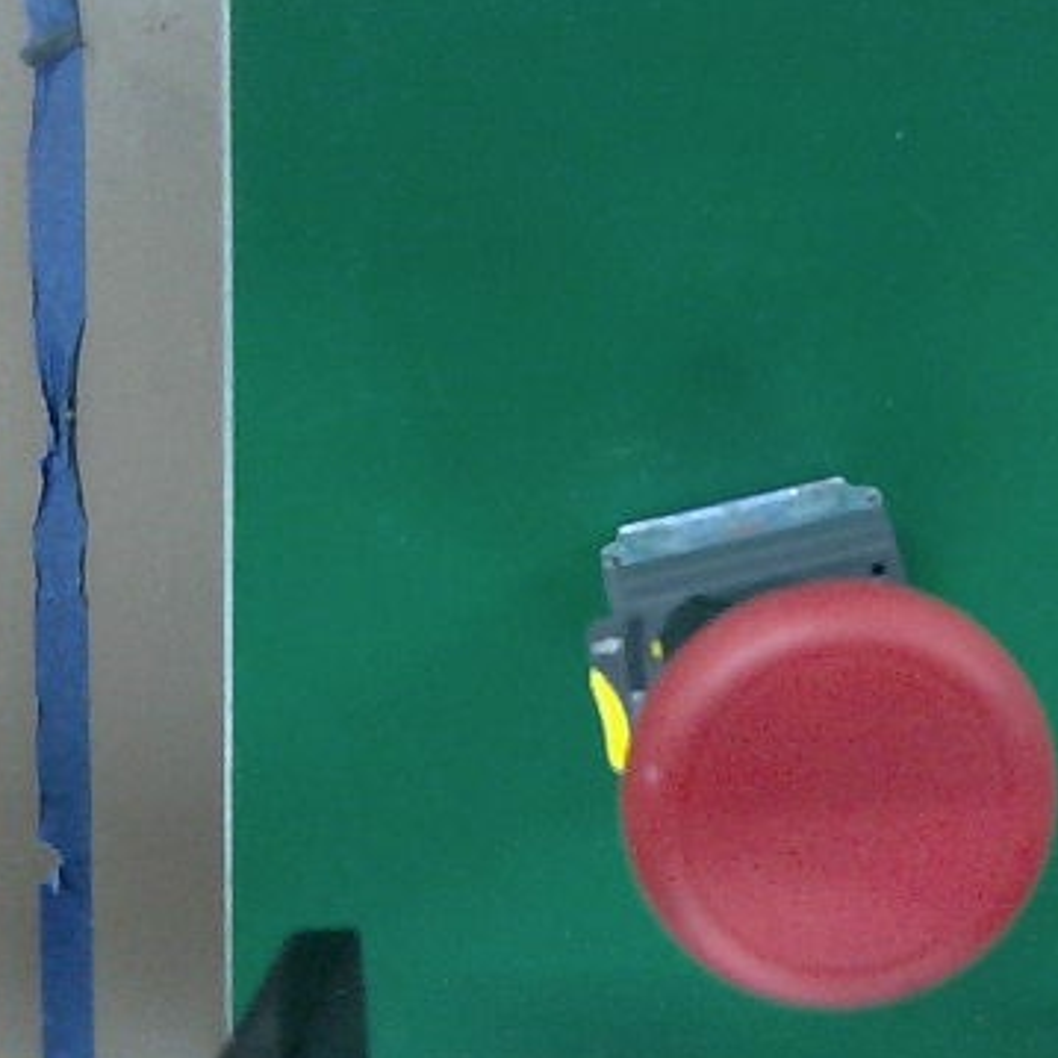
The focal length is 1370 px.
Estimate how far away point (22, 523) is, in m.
0.253
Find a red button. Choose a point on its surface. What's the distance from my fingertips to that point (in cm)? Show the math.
Where the fingertips would meet: pixel (766, 953), depth ≈ 16.0 cm
Red button: pixel (841, 791), depth ≈ 14.3 cm
Ahead = object depth - fingertip depth = 14.3 - 16.0 = -1.7 cm
Right of the fingertips ≈ 0.6 cm
Down from the fingertips ≈ -2.3 cm
Straight-line distance = √(ahead² + right² + down²) = √((-1.7)² + 0.6² + (-2.3)²) = 2.9 cm
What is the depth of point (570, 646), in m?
0.187
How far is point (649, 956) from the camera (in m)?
0.195
